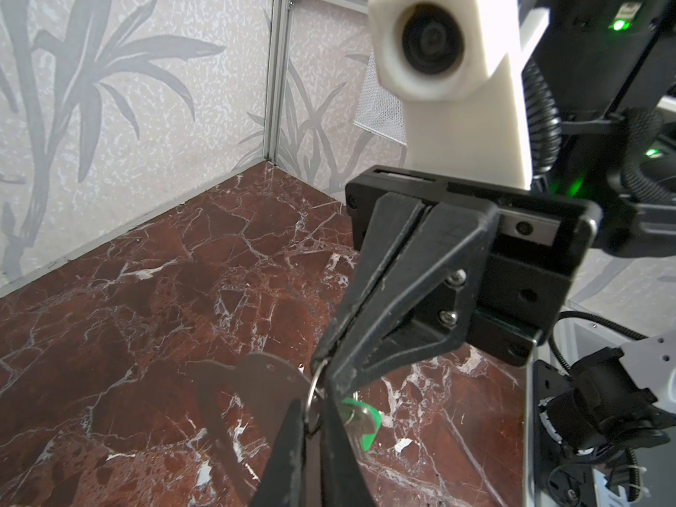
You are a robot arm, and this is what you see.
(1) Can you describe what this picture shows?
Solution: A black robot gripper with a white camera mount is above a reddish-brown marbled surface, with a small green object below it, pale plant-patterned walls behind and more robot parts and cables on the right.
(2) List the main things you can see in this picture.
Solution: Black gripper, white camera mount, robot parts, cables, green object, marbled surface, patterned wall
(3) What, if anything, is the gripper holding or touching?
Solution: The black gripper's fingertips are closed on a thin, light-coloured curved piece that looks like part of a ring or loop.
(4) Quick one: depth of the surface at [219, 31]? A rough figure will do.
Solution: about 53 cm
